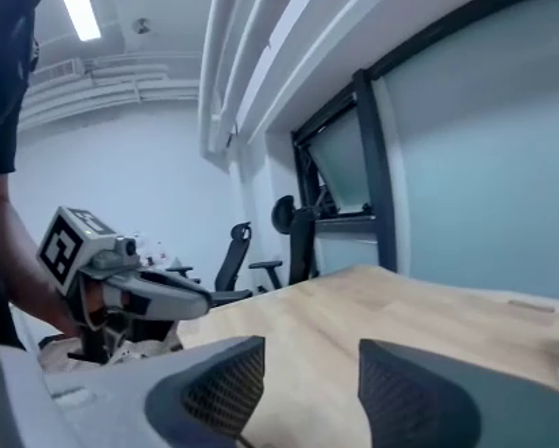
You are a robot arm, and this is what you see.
Seen from the camera, of pixel (282, 167) and pixel (466, 215) the further one is pixel (282, 167).
Measured from the camera, pixel (449, 80) is 2.1 feet away.
The depth of pixel (179, 264) is 8.1 feet.
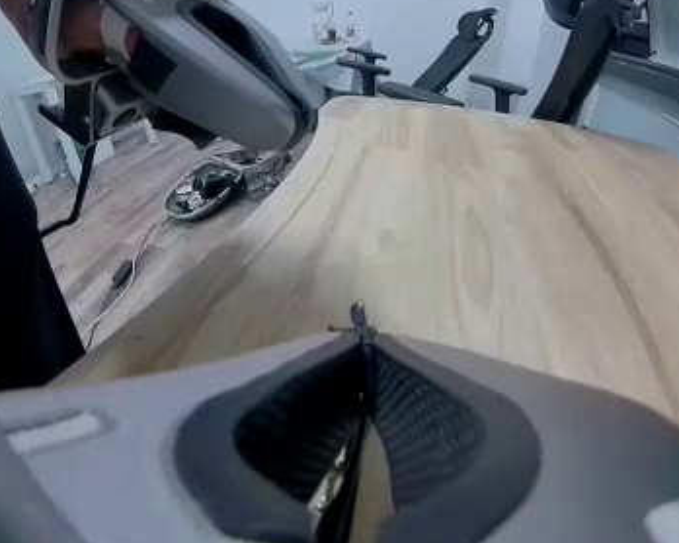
Seen from the camera, of pixel (176, 200) and pixel (369, 444) the further one is pixel (176, 200).
Measured from the camera, pixel (426, 36) is 5.8 feet away.
The depth of pixel (492, 319) is 0.6 feet.
